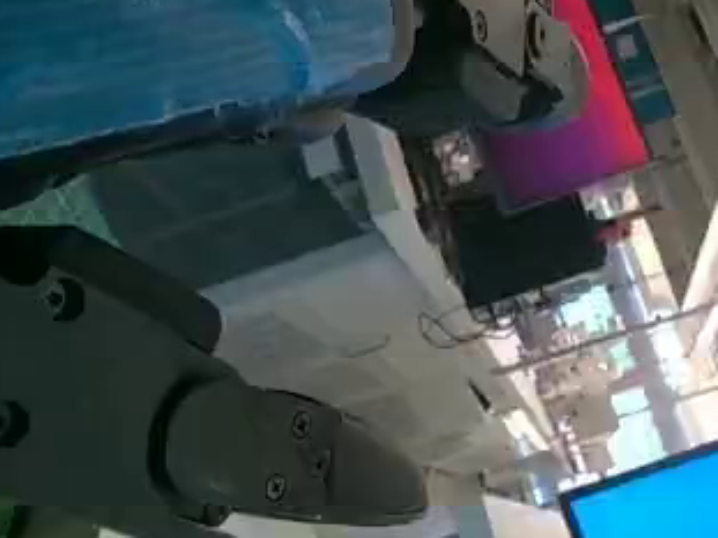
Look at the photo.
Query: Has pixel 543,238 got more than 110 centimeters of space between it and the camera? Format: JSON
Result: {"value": true}
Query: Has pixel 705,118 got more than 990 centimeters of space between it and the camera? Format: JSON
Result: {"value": false}
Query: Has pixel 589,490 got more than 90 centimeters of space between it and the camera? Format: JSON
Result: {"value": true}
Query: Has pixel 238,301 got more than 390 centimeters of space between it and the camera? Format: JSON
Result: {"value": false}
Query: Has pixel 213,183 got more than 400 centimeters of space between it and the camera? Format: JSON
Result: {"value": false}
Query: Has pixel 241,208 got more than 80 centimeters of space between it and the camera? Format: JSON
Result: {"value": true}
